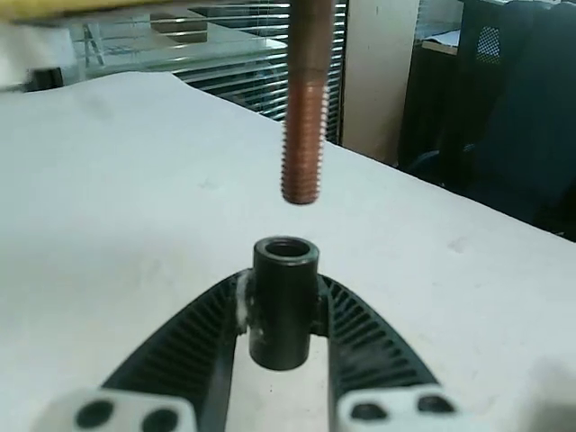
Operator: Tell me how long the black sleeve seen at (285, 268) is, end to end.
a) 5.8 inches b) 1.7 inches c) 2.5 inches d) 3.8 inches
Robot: b
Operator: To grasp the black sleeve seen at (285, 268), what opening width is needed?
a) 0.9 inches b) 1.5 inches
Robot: a
